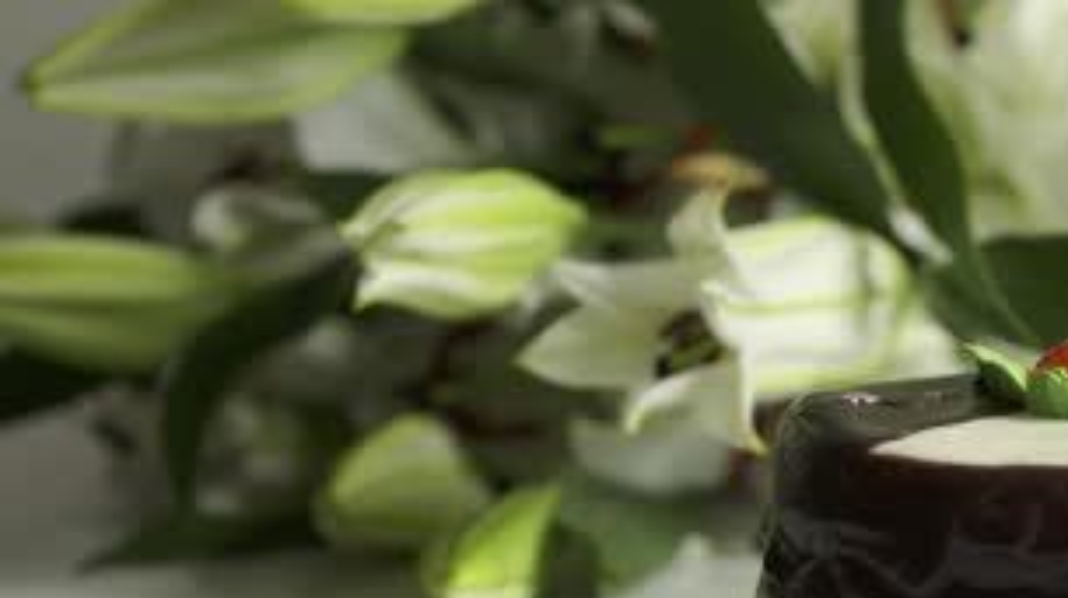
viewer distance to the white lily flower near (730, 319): 1.66 m
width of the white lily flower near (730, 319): 0.08 m
